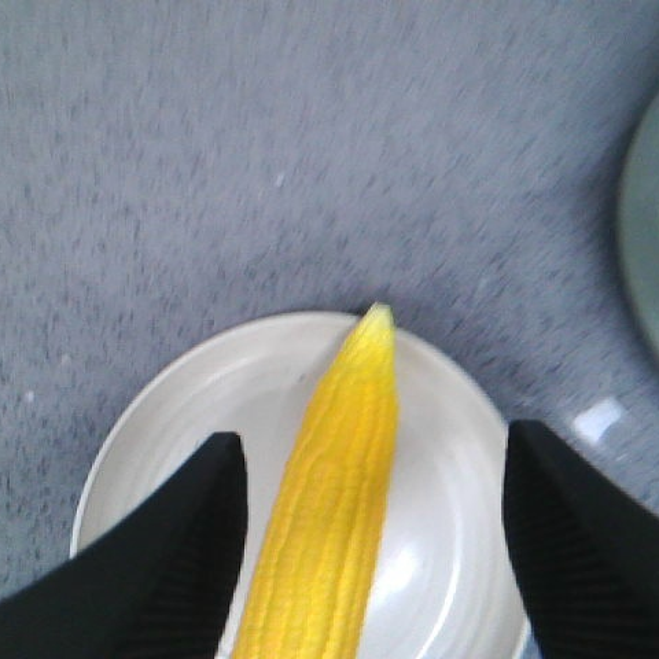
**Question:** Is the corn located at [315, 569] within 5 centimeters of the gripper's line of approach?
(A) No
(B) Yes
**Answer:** A

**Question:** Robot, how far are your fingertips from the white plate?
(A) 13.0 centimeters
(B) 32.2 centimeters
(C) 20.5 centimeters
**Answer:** C

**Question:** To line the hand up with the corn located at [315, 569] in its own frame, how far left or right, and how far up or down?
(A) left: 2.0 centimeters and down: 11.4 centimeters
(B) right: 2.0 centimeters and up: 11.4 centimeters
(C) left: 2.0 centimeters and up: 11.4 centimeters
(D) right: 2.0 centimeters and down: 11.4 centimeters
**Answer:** A

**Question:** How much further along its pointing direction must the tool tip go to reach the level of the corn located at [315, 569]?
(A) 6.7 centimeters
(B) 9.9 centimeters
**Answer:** B

